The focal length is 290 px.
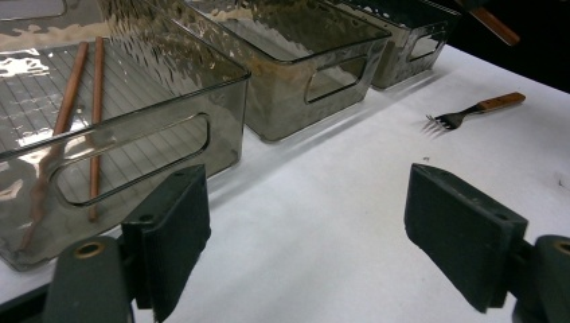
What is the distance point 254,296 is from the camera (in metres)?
0.16

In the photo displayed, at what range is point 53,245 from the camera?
15.1 centimetres

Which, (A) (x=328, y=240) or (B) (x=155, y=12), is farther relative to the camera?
(B) (x=155, y=12)

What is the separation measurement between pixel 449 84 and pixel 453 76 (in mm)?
35

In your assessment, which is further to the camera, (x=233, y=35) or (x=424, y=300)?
(x=233, y=35)

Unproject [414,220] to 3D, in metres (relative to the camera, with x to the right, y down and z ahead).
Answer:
(0.042, 0.019, 0.095)

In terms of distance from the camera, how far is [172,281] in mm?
71

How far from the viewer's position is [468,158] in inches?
11.38

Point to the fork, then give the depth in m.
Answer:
(498, 104), 0.367 m

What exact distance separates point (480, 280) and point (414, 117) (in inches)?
11.37

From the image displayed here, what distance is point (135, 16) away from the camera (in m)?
0.27

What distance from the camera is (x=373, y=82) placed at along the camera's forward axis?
0.36m

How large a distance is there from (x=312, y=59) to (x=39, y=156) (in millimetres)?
173

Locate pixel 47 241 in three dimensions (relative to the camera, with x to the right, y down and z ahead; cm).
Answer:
(-12.0, 4.0, 14.7)

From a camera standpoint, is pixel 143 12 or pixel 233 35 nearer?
pixel 233 35

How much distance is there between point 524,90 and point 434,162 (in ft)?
0.95

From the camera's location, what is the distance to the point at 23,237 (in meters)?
0.14

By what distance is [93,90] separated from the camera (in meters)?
0.26
